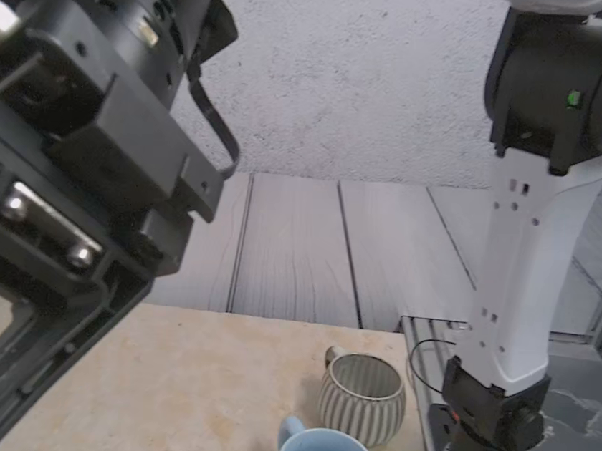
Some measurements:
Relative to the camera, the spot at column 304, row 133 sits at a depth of 75.4 cm.
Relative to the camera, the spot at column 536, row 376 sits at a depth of 44.6 cm.
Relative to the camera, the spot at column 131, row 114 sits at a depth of 12.0 cm.
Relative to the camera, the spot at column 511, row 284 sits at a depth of 40.2 cm.
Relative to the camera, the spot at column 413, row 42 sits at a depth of 72.0 cm.
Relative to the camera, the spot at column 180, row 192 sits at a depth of 13.9 cm.
